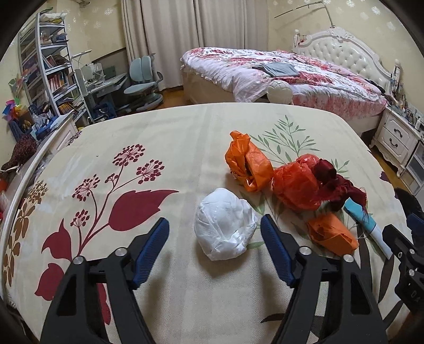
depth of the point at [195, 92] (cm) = 153
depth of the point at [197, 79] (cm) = 113
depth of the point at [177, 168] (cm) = 20
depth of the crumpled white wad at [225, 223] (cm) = 11
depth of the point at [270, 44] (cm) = 223
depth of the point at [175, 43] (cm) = 186
